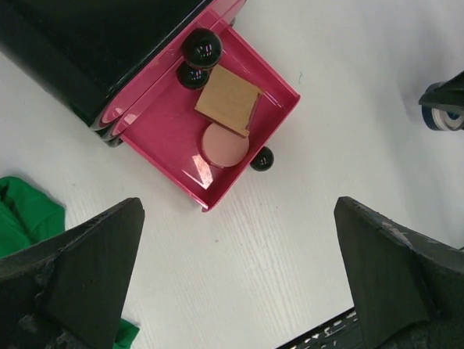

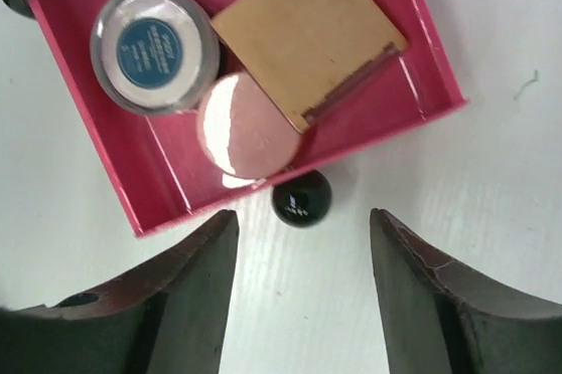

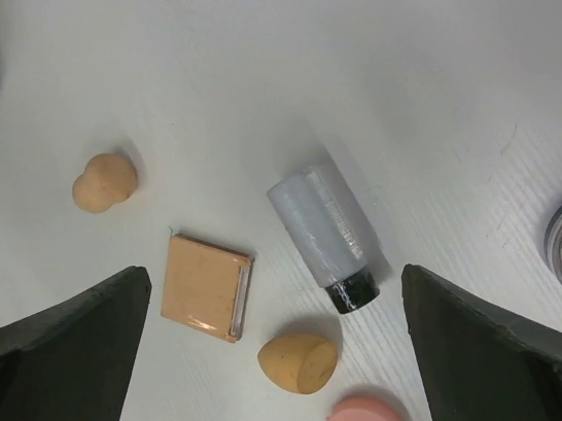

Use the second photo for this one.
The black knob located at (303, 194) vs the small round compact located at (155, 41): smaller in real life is the black knob.
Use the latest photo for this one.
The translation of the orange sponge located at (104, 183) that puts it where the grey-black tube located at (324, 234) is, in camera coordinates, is 15.4 centimeters right, 3.5 centimeters down and 5.3 centimeters back.
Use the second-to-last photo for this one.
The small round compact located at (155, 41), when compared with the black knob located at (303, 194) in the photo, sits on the left.
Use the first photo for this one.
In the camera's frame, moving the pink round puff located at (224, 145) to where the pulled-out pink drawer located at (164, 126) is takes 6.8 centimeters left, 2.1 centimeters up and 0.0 centimeters back.
